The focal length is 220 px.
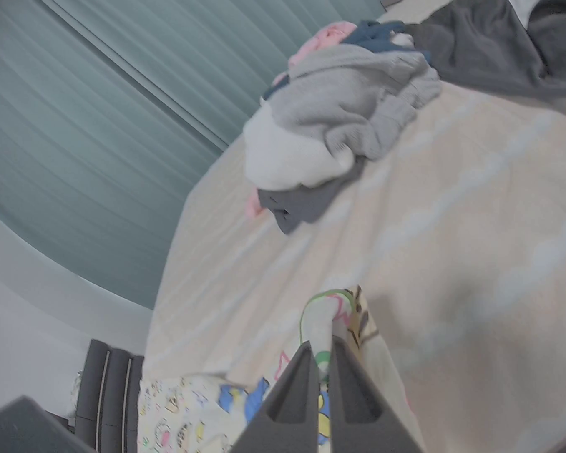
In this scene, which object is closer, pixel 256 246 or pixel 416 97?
pixel 416 97

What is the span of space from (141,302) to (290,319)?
220.3cm

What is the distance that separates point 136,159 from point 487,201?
1.535 meters

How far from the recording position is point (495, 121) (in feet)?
0.393

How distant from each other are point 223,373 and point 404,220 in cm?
24.1

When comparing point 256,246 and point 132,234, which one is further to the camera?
point 132,234

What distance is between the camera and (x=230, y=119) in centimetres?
115.6

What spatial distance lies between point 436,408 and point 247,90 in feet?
4.423

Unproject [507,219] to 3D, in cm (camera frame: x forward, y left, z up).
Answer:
(9.1, -13.9, 0.5)

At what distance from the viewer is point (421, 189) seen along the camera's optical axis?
0.497 ft

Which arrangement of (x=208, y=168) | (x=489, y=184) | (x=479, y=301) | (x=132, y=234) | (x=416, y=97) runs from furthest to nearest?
(x=132, y=234)
(x=208, y=168)
(x=416, y=97)
(x=489, y=184)
(x=479, y=301)

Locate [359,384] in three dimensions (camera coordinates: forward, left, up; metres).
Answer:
(0.058, -0.024, -0.053)

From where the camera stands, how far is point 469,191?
119 millimetres

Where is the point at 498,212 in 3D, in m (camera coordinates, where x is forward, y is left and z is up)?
(0.097, -0.137, 0.009)

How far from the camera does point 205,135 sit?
1.155 m

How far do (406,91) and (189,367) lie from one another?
1.506ft

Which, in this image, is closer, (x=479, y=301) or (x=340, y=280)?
(x=479, y=301)

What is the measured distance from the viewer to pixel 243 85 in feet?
3.497

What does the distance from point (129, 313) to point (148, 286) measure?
1.052 ft

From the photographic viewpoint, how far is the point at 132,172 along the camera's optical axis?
1.212 meters

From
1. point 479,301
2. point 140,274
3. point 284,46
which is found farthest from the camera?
point 140,274

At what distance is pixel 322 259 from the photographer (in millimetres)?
193

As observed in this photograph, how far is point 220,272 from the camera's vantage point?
0.342 metres
